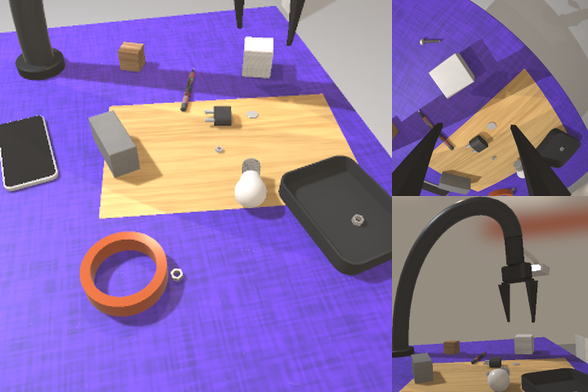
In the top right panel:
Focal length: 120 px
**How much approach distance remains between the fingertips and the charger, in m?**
Roughly 0.079 metres ahead of the tips.

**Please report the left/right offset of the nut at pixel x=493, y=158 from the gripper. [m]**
Looks like 0.044 metres to the right.

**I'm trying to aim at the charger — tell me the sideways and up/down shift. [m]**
You'd go 0.001 metres to the right and 0.103 metres down.

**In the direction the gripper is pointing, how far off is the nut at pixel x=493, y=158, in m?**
Still 0.100 metres.

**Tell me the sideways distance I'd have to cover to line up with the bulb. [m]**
0.116 metres to the right or so.

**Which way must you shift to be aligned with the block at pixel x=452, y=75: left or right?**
The block at pixel x=452, y=75? left.

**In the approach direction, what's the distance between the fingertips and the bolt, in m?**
0.093 metres more.

